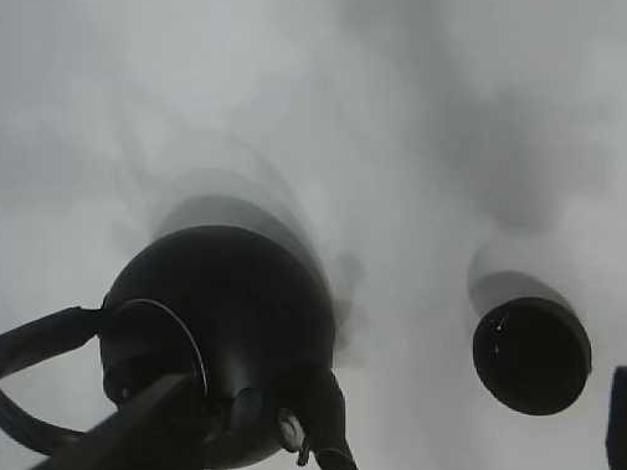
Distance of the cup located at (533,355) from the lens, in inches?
around 12.3in
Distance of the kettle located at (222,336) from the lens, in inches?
around 11.5in
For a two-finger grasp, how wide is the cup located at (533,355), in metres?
around 0.057m
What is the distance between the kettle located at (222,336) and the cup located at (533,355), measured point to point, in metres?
around 0.152m
